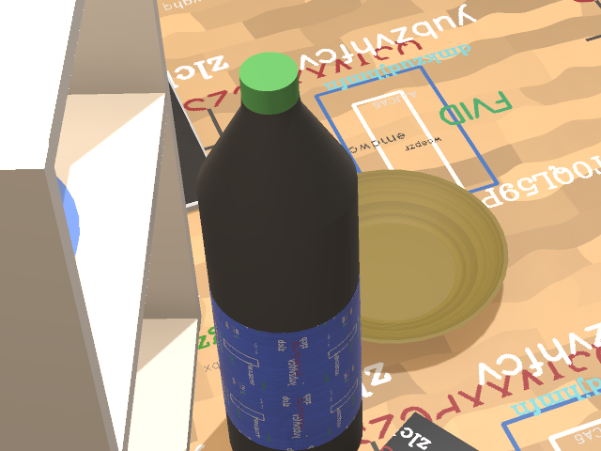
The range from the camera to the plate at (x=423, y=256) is 108 centimetres.
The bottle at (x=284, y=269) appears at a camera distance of 81 centimetres.
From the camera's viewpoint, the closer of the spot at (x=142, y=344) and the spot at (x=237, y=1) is the spot at (x=142, y=344).
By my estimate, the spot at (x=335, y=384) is 90 centimetres from the camera.
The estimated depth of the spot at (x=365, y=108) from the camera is 120 centimetres.
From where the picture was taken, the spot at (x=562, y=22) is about 126 centimetres away.
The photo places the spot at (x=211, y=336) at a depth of 105 centimetres.
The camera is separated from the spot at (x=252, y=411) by 91 centimetres.
